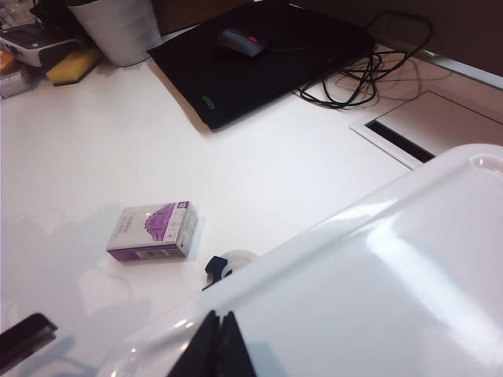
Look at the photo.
Is the mouse to the left or right of the white-and-purple box at (x=158, y=231) in the image? right
With respect to the white-and-purple box at (x=158, y=231), where is the mouse in depth from the camera: closer or farther? farther
To place the white-and-purple box at (x=158, y=231) at the mouse, would a person move it down or up in the picture? up
Does the white-and-purple box at (x=158, y=231) measure more than 8 cm in width? Yes or no? no
